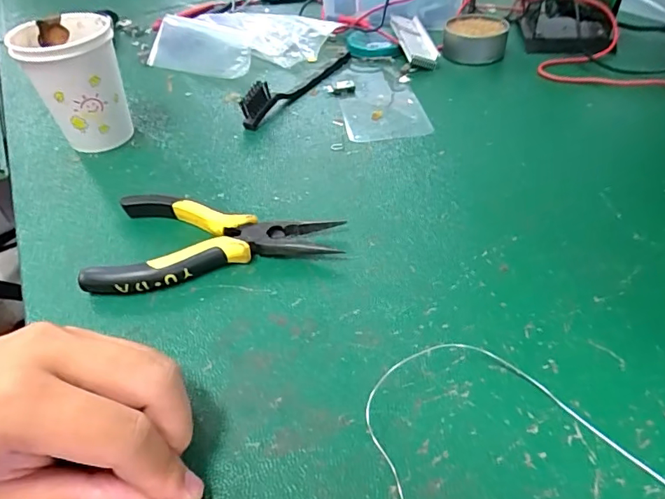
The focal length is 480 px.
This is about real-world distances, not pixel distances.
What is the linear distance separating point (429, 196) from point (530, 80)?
0.220 meters

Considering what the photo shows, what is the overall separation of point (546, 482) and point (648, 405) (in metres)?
0.066

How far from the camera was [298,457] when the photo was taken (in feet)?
0.698

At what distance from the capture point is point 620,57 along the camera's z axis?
485 mm

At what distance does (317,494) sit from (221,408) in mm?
62

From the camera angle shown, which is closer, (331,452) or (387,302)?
(331,452)

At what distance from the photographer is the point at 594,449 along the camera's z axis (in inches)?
8.16

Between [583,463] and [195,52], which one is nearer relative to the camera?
[583,463]

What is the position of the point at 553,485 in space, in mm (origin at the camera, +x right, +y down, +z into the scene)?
(90, 96, 197)

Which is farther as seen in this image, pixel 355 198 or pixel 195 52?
pixel 195 52

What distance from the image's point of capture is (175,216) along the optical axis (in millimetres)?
330

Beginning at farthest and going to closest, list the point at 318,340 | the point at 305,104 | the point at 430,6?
the point at 430,6 > the point at 305,104 > the point at 318,340

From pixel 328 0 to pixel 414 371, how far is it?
513 millimetres

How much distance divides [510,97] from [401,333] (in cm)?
29.5

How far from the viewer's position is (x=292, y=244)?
0.297m

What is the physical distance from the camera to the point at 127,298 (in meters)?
0.284

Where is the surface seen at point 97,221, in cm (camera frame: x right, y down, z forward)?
(-16.7, -2.0, 34.2)

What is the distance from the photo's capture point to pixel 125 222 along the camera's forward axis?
0.339m

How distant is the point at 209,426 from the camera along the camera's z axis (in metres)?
0.227

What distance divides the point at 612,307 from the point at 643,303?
0.65 inches

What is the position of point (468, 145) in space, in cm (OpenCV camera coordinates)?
(10.9, -8.4, 38.9)

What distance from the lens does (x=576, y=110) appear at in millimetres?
416

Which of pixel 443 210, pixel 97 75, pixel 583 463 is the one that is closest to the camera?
pixel 583 463
